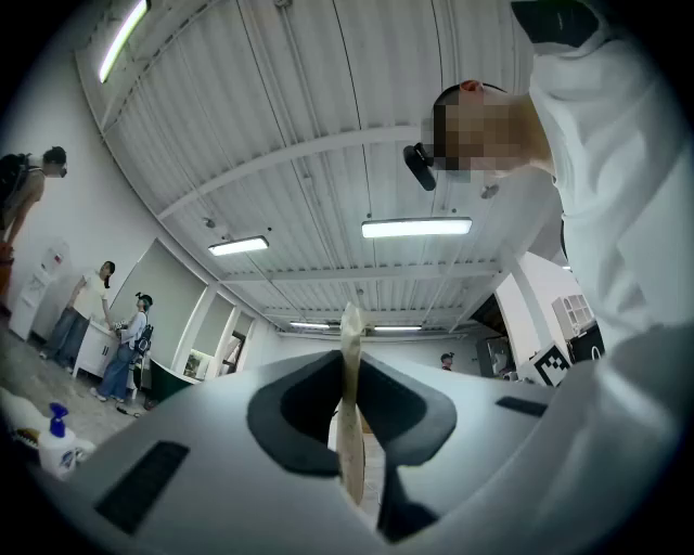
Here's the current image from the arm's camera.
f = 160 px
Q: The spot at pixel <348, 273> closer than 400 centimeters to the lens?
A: yep
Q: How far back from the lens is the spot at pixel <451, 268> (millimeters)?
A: Approximately 2171 millimeters.
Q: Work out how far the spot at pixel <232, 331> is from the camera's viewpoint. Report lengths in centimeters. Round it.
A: 351 centimeters from the camera.
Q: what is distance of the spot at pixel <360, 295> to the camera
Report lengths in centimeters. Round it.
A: About 339 centimeters from the camera.
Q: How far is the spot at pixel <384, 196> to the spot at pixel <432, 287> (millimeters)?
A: Around 2126 millimeters.
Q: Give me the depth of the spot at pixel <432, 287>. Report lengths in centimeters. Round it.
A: About 296 centimeters from the camera.
